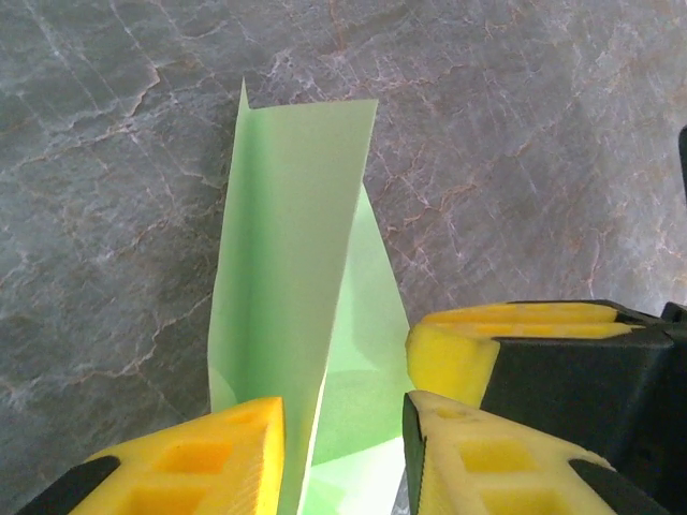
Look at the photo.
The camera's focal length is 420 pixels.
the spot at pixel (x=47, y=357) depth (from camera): 108mm
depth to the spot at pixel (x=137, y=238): 123mm
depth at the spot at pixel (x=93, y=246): 117mm
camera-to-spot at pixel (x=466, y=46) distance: 221mm
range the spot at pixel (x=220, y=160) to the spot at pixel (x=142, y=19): 48mm
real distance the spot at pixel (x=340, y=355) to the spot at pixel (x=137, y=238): 80mm
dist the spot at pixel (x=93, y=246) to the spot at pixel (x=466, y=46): 203mm
